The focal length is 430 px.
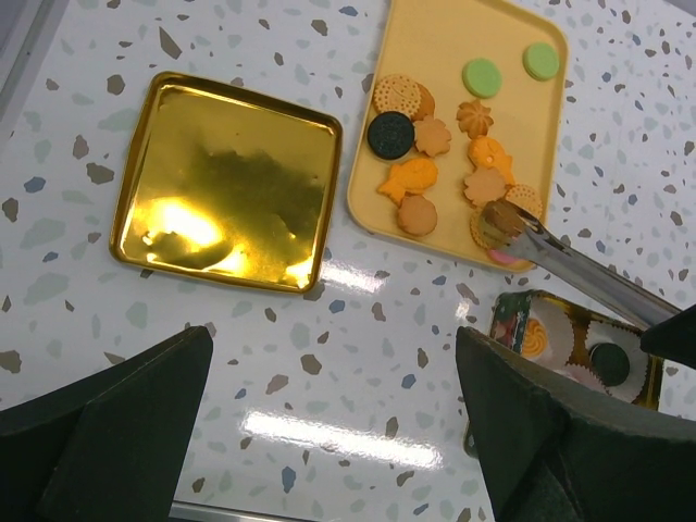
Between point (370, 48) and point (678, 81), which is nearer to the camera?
point (370, 48)

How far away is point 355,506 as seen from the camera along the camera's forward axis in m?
0.378

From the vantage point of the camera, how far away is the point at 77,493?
7.6cm

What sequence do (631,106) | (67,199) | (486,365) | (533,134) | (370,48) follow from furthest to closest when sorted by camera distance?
(631,106)
(533,134)
(370,48)
(67,199)
(486,365)

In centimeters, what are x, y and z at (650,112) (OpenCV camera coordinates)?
(38.0, -19.5, 53.8)

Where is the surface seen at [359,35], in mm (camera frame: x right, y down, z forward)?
(5, -238, 437)

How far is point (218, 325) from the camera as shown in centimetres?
36.5

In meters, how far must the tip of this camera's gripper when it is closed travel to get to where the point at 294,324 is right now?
0.241

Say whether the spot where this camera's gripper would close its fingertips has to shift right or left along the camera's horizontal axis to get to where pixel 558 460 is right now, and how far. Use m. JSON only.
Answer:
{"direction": "right", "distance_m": 0.045}

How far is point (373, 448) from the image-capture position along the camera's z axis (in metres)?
0.388

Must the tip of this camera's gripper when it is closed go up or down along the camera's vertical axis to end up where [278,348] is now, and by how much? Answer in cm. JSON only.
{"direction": "down", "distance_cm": 5.0}

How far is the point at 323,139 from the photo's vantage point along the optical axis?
1.341ft

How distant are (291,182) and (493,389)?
1.052 ft

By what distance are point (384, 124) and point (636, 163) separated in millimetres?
341

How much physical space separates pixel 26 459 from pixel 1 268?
0.348 meters

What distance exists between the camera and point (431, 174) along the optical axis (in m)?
0.416

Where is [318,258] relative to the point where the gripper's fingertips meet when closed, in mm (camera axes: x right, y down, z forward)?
(-26, -30, 242)

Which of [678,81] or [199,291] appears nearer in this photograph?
[199,291]

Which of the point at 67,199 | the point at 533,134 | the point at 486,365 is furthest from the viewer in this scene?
the point at 533,134

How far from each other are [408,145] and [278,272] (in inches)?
6.83

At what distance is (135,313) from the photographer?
0.349 meters

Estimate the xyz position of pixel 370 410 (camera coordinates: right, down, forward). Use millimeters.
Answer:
(14, 135, 392)

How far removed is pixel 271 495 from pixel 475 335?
1.015 feet

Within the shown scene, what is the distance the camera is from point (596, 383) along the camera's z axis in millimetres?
428

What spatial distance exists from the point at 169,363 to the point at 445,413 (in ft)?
1.144

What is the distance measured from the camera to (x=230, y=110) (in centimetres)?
38.9
